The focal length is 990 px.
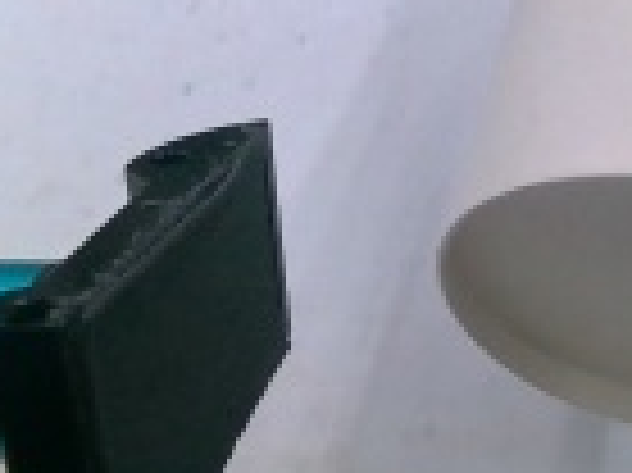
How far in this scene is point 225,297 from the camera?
0.092 m

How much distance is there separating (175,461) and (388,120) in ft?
0.783

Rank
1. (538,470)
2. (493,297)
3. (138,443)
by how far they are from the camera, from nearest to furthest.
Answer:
(138,443) → (493,297) → (538,470)

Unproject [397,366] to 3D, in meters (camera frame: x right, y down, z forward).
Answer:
(0.021, 0.032, 0.253)

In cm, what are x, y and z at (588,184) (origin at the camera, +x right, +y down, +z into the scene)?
(2.7, -0.5, 9.6)

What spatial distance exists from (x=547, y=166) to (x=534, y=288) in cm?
2.0

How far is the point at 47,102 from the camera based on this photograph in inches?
13.24

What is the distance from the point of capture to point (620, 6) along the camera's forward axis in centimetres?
10.5

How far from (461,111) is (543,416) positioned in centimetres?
11.5

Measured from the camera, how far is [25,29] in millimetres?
366

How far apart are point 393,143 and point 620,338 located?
19.6 centimetres

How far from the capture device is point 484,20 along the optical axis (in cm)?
34.7

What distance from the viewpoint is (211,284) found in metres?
0.090

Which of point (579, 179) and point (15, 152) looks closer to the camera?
point (579, 179)

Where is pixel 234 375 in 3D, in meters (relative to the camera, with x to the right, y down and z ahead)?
(-0.007, 0.012, 0.095)

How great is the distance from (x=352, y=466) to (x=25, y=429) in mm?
166

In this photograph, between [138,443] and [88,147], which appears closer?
[138,443]

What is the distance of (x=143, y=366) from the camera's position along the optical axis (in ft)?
0.265

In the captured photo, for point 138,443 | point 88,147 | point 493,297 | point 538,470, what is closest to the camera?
point 138,443

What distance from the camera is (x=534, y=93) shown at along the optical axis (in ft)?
0.353

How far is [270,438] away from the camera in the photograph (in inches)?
9.60

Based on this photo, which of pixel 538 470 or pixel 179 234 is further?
pixel 538 470
